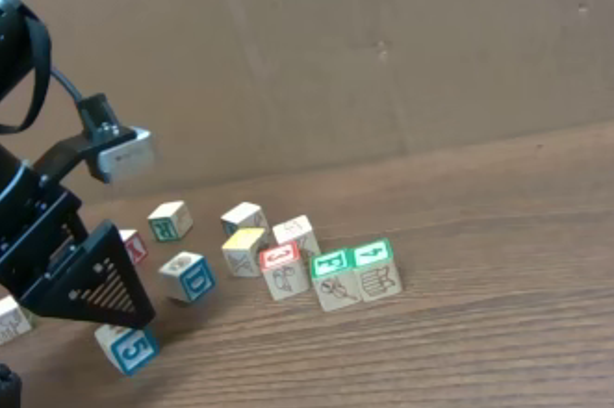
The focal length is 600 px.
### Which way, right or left, would the pale cube at (x=281, y=262) travel in the picture if someone kicked it straight at the blue-edged cube at (x=186, y=271)?
Left.

### Which way, left or right in the camera's view, would the blue-edged cube at (x=186, y=271) move if kicked on the side turned toward the pale cube at (x=281, y=262)?
Left.

